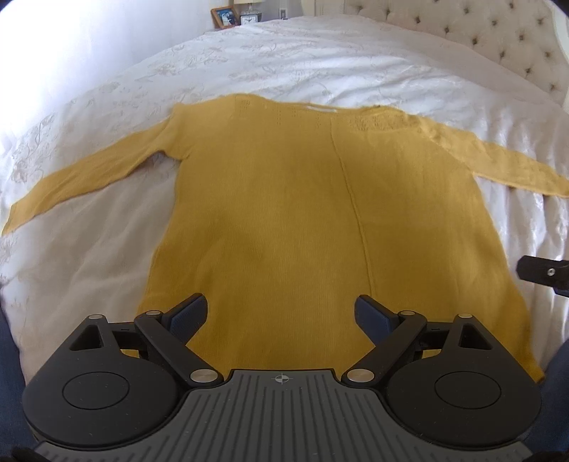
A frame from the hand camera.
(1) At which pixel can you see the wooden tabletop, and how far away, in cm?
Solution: No wooden tabletop visible
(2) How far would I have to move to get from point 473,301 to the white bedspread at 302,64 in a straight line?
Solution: 57.2 centimeters
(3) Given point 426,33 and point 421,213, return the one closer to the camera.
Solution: Point 421,213
